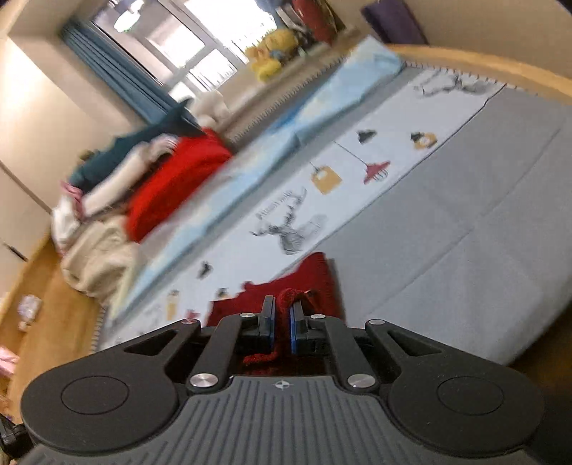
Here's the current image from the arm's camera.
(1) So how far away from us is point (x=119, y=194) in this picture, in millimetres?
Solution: Roughly 1072 millimetres from the viewpoint.
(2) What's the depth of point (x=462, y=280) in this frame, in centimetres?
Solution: I'd estimate 30.6 centimetres.
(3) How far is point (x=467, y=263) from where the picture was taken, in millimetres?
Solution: Approximately 313 millimetres.
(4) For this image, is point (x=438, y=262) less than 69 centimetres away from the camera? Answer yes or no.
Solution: Yes.
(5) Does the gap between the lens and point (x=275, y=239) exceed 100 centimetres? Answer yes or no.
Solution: No.
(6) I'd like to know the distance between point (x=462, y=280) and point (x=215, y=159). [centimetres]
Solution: Estimated: 96.1 centimetres.
